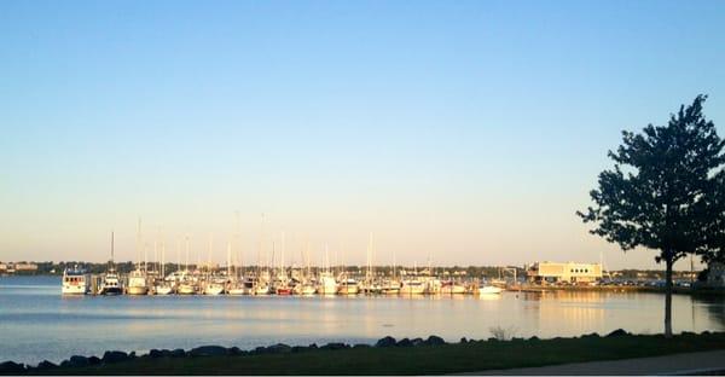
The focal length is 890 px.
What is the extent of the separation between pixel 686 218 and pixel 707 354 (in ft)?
20.8

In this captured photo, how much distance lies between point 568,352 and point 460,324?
5081 centimetres

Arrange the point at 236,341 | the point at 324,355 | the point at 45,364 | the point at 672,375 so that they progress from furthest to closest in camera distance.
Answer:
the point at 236,341 → the point at 45,364 → the point at 324,355 → the point at 672,375

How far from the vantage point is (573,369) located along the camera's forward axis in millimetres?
22516

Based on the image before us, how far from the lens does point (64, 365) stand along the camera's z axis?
2762 centimetres

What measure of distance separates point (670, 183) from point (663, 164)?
0.68 m

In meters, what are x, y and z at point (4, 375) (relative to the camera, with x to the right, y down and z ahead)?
(-9.11, 4.75, 22.75)

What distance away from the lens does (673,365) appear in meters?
23.4

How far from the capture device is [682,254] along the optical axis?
32625 millimetres

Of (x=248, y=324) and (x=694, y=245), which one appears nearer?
(x=694, y=245)

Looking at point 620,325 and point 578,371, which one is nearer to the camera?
point 578,371

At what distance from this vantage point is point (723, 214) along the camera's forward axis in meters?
32.0

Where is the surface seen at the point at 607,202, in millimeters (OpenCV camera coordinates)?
(9019, 512, 32969)

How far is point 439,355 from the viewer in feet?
82.6

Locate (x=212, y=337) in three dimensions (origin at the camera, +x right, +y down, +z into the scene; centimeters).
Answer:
(-1022, 1014, 6075)

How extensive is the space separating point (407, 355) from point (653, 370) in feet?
21.9

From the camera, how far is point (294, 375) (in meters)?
21.1

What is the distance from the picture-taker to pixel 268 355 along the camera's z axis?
85.4 feet

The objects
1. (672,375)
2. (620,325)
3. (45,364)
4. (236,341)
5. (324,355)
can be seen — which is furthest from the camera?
(620,325)

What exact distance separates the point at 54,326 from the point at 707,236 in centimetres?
5619

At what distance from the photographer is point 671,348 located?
93.9 ft

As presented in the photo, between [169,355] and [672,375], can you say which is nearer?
[672,375]

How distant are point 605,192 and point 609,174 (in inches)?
27.2
